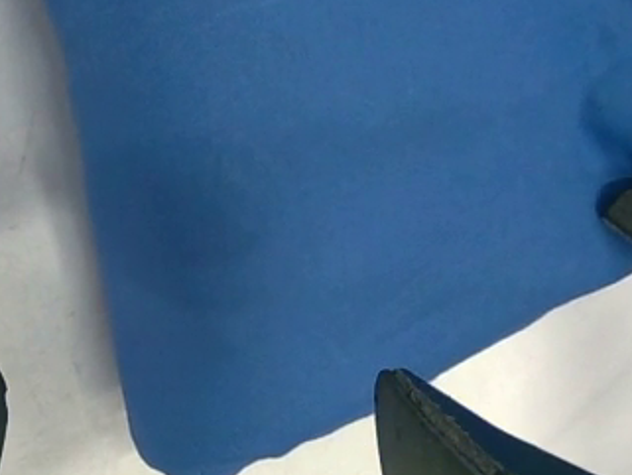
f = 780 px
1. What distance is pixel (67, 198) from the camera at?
approximately 0.220 m
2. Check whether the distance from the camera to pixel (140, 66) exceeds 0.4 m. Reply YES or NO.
NO
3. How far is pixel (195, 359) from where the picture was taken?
approximately 0.200 m
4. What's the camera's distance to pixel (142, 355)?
approximately 0.203 m
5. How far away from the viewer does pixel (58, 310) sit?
approximately 0.223 m
